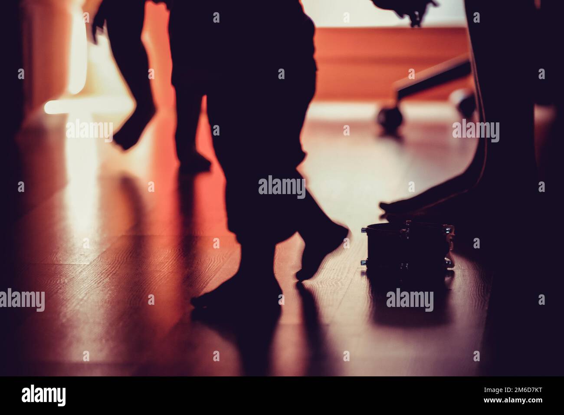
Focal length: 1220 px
**Along the viewing direction, how far away is the small black drum at (409, 246)?**
2.26 m

**Which one is closer up, the surface at (504, 312) or the surface at (492, 141)?**
the surface at (504, 312)

**does the camera sit more than 4 m from the surface at (400, 281)
Answer yes or no.**
no

**How far from the camera would you say the surface at (300, 336) is?**
1.97 m

**How far would I have to move to get from the surface at (300, 336) to the small black drum at (409, 246) in a straight line?**
0.38 m

**Could you tell me how far apart the surface at (504, 312) and the surface at (492, 141) really are?**
0.56 m

